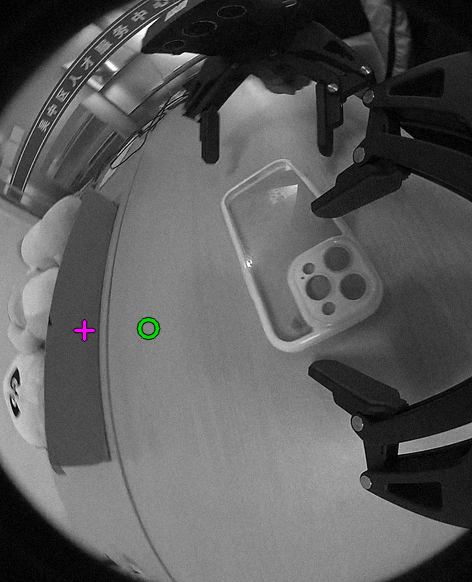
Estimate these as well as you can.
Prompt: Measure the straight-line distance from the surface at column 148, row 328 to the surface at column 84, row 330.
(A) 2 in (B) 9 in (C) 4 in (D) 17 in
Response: (C) 4 in

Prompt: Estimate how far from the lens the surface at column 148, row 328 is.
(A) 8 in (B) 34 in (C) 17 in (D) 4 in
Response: (A) 8 in

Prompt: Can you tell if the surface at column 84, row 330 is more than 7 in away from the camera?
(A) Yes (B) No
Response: (A) Yes

